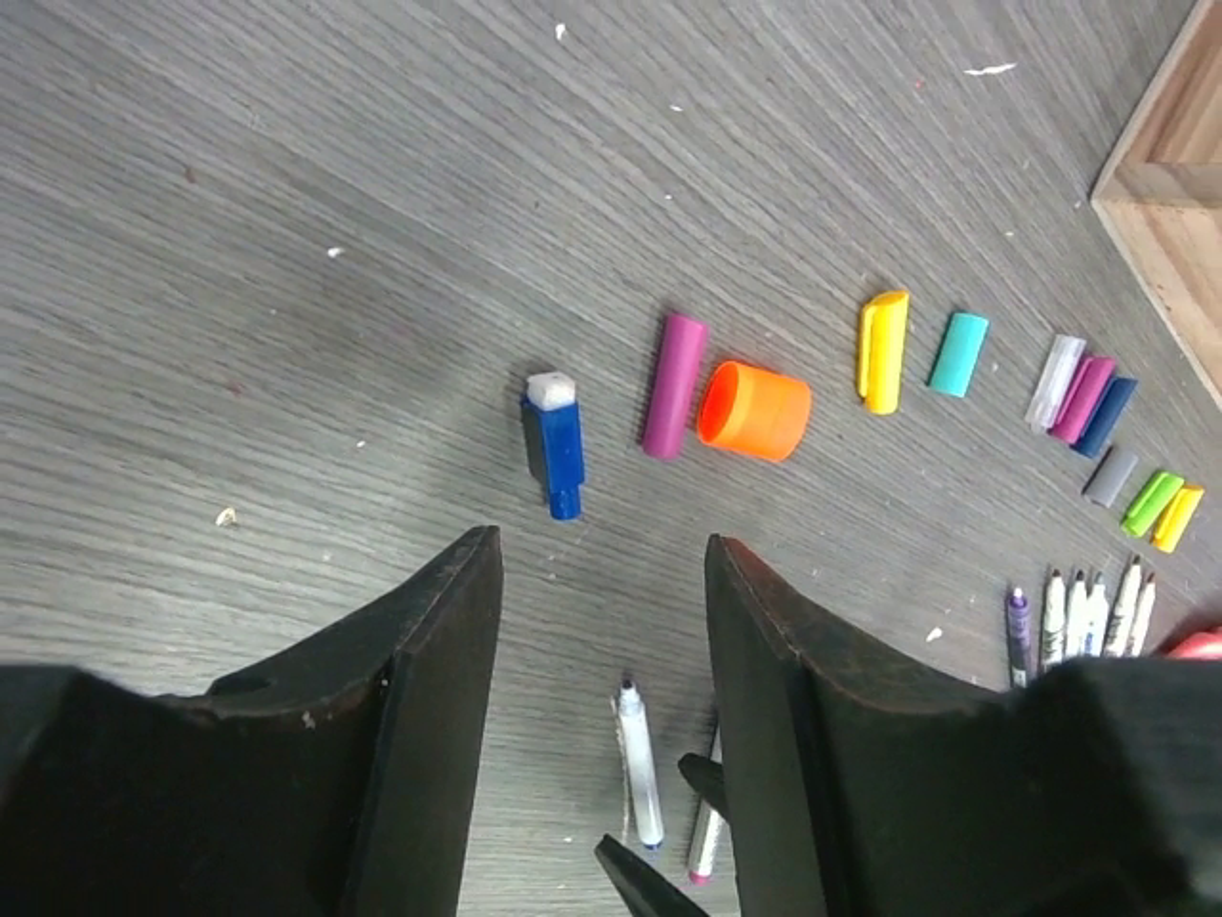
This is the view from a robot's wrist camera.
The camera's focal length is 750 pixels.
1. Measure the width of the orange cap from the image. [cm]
3.3 centimetres
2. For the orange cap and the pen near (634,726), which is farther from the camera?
the pen
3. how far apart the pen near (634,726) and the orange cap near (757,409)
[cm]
11.8 centimetres
